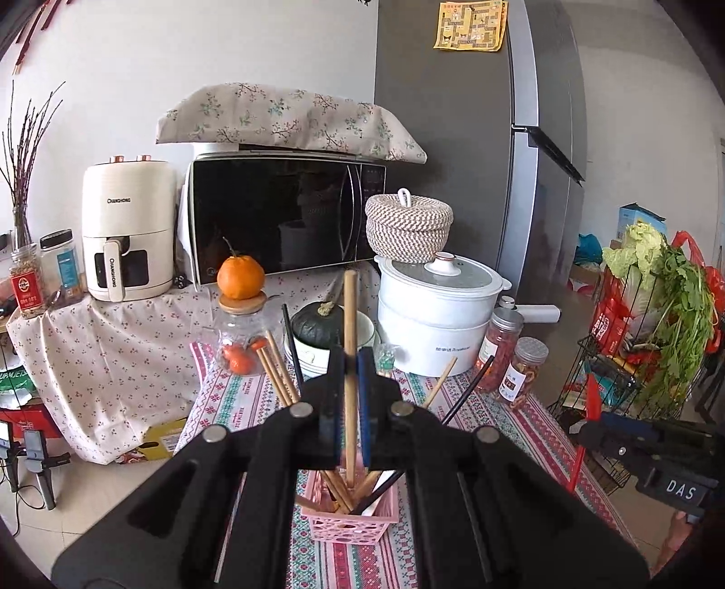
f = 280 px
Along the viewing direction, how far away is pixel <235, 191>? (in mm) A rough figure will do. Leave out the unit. 470
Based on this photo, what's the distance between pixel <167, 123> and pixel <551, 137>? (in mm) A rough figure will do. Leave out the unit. 834
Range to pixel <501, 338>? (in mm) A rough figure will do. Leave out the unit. 394
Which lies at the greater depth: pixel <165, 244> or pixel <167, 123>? pixel <165, 244>
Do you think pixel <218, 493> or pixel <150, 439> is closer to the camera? pixel <218, 493>
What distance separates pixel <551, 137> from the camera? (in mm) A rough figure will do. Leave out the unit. 503
